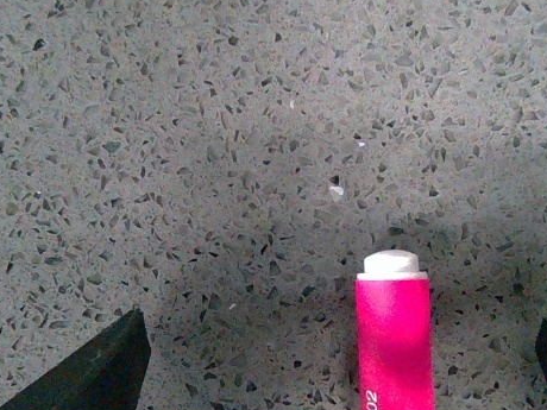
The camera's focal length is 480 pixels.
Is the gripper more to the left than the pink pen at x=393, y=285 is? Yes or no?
Yes
